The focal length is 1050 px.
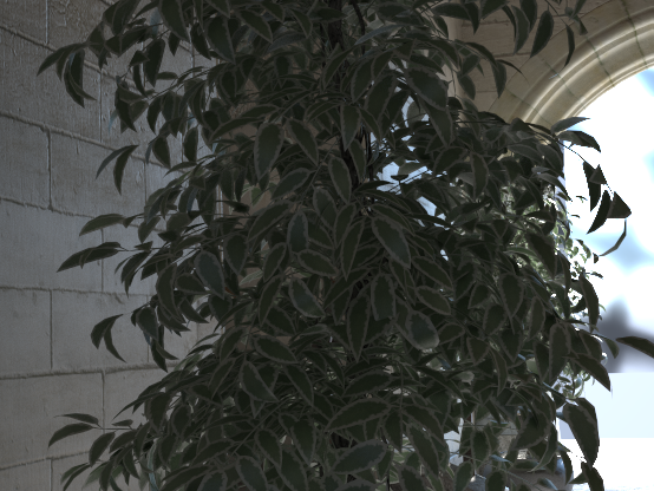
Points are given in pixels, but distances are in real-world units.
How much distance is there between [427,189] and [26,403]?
0.74m

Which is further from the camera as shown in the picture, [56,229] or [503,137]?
[56,229]

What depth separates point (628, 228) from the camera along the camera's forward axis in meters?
7.20

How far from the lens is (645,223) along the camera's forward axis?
7171mm

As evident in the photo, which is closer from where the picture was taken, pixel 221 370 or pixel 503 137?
pixel 221 370

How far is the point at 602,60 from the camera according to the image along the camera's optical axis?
5.65 metres

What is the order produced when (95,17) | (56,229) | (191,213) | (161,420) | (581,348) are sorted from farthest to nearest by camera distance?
(95,17)
(56,229)
(191,213)
(581,348)
(161,420)

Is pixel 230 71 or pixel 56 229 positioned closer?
pixel 230 71

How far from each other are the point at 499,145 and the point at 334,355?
1.19ft

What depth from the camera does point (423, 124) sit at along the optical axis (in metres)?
1.22

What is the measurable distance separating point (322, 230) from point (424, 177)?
39 centimetres

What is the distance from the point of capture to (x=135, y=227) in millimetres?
2059

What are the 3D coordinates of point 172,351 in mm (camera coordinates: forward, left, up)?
(2183, 317, -219)

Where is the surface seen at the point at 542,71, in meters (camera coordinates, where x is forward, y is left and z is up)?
(5.61, -1.17, 0.94)

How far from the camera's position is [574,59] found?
18.2 ft

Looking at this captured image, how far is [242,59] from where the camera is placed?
1.37 m

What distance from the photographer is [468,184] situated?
1556 millimetres

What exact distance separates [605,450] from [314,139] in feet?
22.3

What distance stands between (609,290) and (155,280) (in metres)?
5.59

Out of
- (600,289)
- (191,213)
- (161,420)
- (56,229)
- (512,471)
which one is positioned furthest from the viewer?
(600,289)

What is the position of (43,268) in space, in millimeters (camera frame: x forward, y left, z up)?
(1751, 464, -38)

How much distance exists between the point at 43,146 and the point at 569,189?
236 inches

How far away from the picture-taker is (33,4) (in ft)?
5.81
